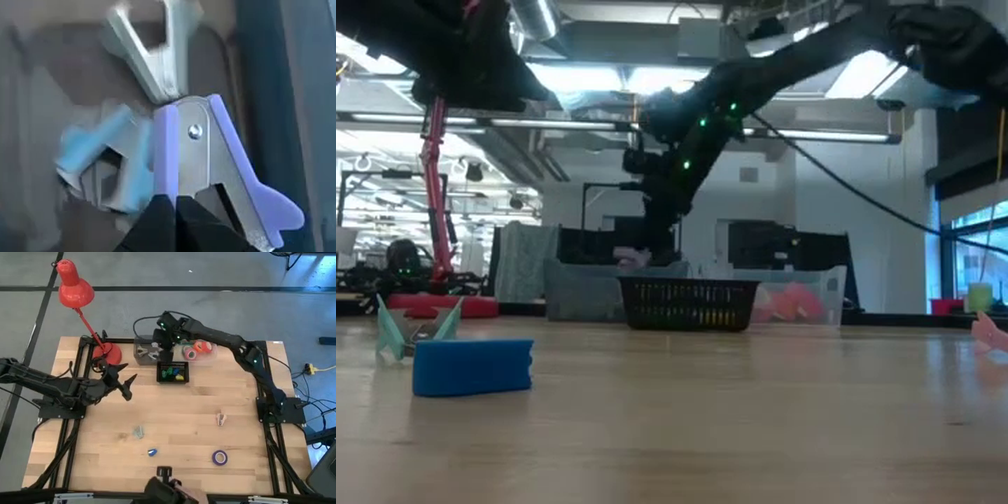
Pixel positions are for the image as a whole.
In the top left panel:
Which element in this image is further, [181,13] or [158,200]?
[181,13]

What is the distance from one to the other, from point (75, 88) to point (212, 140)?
0.115 meters

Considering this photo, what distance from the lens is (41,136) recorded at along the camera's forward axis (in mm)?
207

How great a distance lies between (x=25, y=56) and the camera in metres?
0.216

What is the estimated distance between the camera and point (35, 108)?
210mm

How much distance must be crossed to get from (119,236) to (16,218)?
2.14 inches

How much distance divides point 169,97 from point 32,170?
84 millimetres

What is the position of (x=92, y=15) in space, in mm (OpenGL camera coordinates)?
(-45, 65, -233)

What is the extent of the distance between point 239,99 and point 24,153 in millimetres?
127

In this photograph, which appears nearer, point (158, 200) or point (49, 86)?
point (158, 200)

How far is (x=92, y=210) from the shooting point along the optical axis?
20.3 centimetres

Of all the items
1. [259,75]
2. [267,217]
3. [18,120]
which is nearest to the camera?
[267,217]

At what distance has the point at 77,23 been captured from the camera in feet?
0.748

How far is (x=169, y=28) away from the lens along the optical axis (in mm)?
214

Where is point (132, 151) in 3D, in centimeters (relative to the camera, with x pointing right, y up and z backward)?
(-1.8, -1.3, -19.2)

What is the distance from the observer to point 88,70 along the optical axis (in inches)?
8.75

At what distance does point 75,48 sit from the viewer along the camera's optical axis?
224 mm

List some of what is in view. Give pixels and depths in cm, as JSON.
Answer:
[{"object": "purple stapler remover", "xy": [218, 166], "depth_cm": 12.5}]
